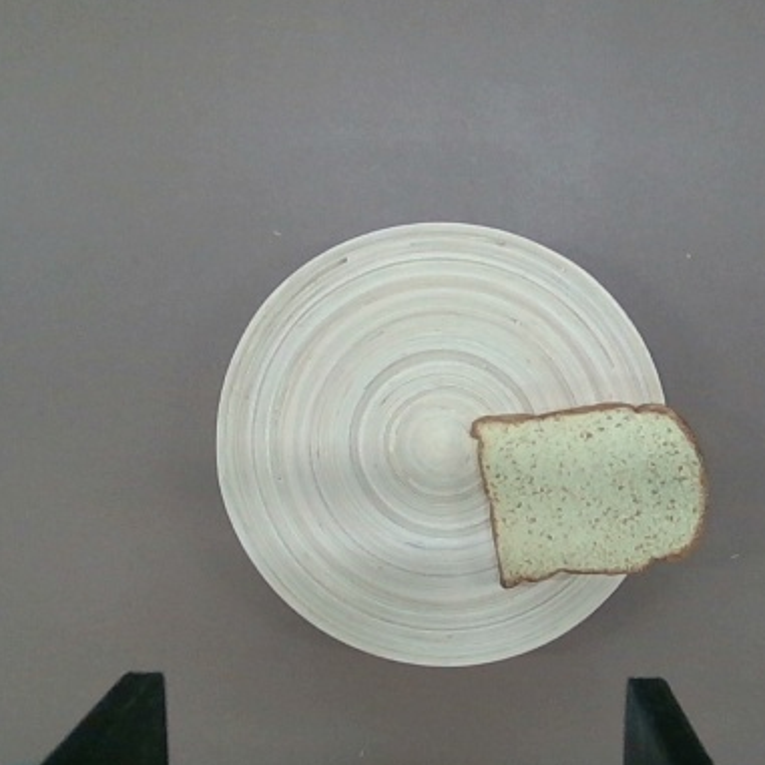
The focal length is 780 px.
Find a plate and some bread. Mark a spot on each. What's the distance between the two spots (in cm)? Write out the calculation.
Plate: at (416, 330), depth: about 52.9 cm
Bread: at (595, 488), depth: about 50.3 cm
Difference across the image: about 15.7 cm
Depth difference = 52.9 - 50.3 = 2.6 cm
Distance = sqrt(difference across the image^2 + depth difference^2) = sqrt(15.7^2 + 2.6^2) = 15.9 cm
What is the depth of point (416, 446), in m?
0.547
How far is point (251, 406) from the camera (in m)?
0.529
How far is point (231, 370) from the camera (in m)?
0.518
